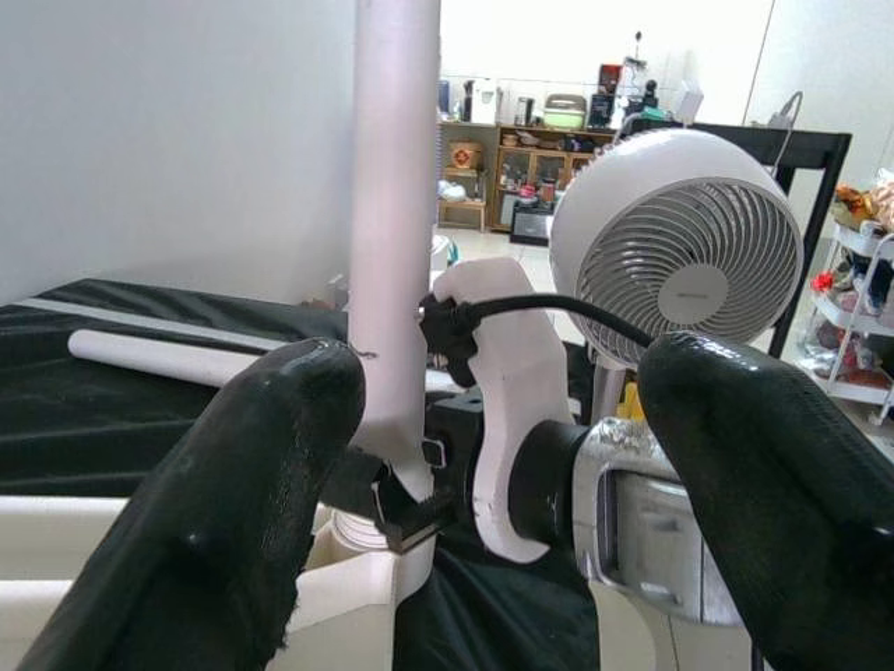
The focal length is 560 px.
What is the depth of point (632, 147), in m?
0.454
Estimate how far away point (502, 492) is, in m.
0.210
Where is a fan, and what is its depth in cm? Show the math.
Pixel: (675, 231)
Edge pixels: (572, 184), (795, 287)
Span in the image = √((795 - 572)² + (287 - 184)²) = 246 px
Physical span ≈ 20.4 cm
Distance = focal length × physical span / span in the image = 560 × 20.4 / 246 = 46.4 cm
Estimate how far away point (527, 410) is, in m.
0.214
